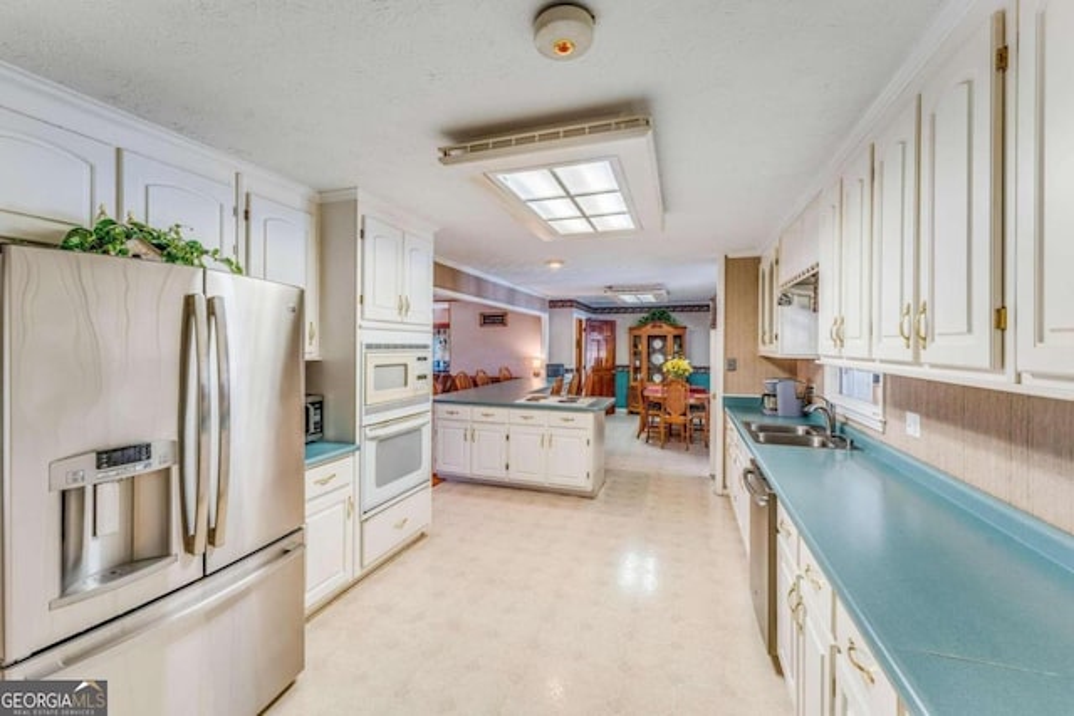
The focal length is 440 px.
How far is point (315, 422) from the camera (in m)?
2.619
